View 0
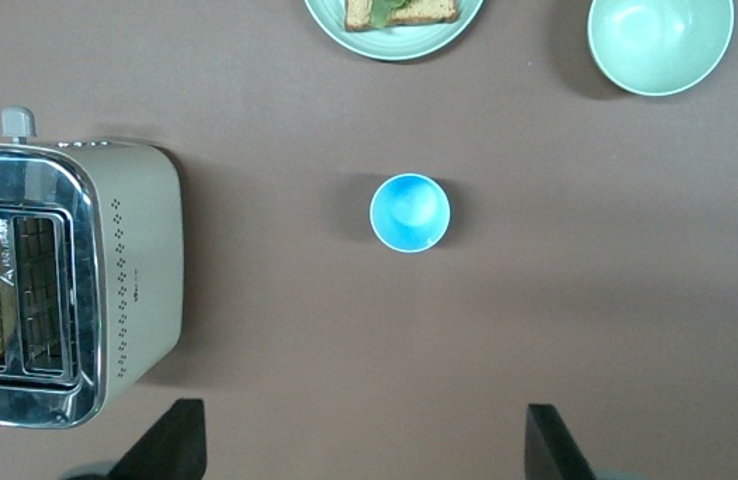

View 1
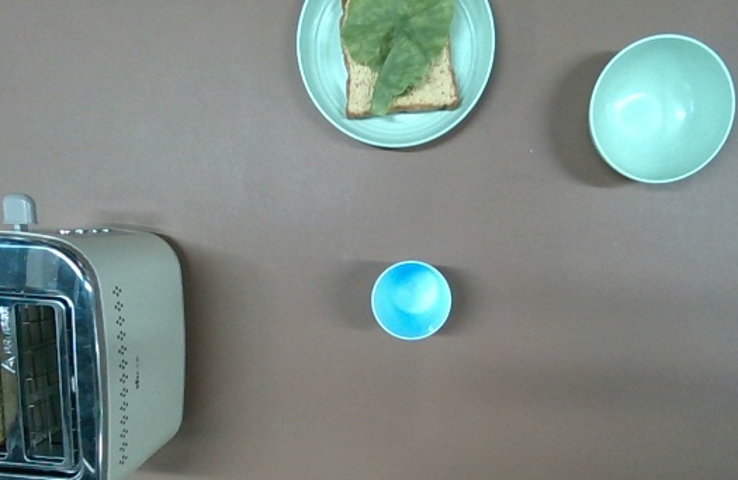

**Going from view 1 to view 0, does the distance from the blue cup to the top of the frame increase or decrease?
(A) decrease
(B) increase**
(A) decrease

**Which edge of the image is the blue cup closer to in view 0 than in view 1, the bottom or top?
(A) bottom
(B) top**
(B) top

